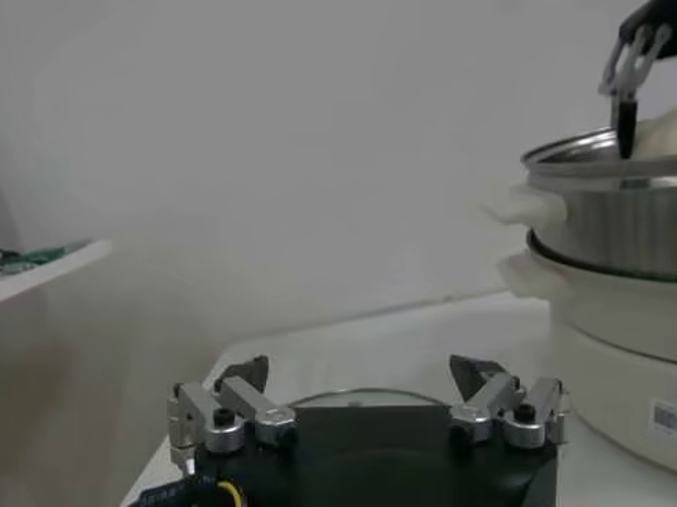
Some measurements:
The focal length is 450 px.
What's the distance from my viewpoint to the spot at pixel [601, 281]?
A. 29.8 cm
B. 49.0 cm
A. 29.8 cm
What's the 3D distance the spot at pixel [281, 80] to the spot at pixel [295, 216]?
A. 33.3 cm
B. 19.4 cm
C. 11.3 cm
B. 19.4 cm
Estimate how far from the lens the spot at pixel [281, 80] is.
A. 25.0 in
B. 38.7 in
A. 25.0 in
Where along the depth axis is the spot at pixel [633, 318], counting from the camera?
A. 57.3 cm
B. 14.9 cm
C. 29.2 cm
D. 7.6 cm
C. 29.2 cm
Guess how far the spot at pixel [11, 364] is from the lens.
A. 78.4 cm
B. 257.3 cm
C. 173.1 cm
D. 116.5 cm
A. 78.4 cm
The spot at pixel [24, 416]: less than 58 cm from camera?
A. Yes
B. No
B. No
